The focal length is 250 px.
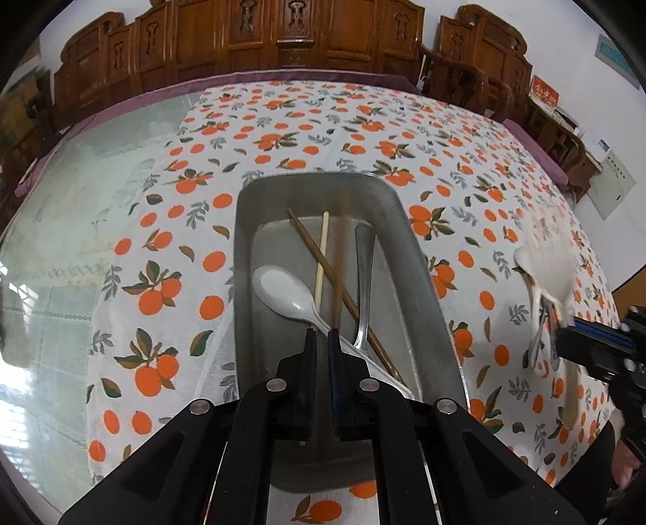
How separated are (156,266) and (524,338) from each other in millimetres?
373

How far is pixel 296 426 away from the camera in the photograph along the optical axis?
67 millimetres

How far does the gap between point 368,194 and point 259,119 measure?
0.258 m

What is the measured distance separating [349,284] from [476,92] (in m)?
0.818

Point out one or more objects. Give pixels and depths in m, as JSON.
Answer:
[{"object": "dark brown chopstick", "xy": [324, 259], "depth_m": 0.202}, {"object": "white spoon", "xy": [282, 291], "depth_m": 0.176}, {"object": "tray", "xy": [419, 291], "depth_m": 0.165}]

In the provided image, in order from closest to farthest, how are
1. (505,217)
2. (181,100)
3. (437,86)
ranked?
(505,217) < (181,100) < (437,86)

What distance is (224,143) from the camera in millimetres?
291

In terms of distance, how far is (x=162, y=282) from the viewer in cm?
18.7

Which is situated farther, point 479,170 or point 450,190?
point 479,170

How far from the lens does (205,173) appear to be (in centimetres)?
25.7

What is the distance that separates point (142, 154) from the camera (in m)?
0.284

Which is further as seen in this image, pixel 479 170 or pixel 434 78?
pixel 434 78

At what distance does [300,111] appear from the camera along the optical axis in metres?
0.352

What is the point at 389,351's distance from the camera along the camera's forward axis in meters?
0.177

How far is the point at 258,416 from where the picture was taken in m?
0.066

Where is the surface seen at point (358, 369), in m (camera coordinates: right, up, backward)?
(0.014, -0.037, -0.092)

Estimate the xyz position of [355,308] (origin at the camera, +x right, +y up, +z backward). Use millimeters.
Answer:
(25, -26, -187)

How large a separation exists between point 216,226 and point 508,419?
0.334 m
